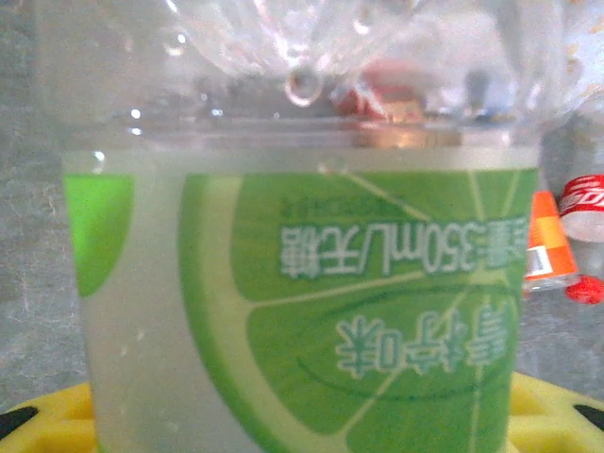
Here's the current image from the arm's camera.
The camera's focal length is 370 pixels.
[request] the depth at pixel (535,428)?
[reply] 57 mm.
[request] what depth is pixel (528,340) at
[reply] 362 mm.
[request] I'm trying to tell which is farther from the camera, pixel (528,275) or pixel (75,351).
[reply] Pixel (528,275).
[request] Which is farther from the spot the photo was taken from, pixel (36,222) or pixel (548,225)?
[reply] Pixel (548,225).
[request] In this image, is pixel (73,323) over 500 mm away from the camera?
[reply] Nope.
[request] Distance from pixel (548,225) to pixel (535,428)?
[reply] 327 mm.
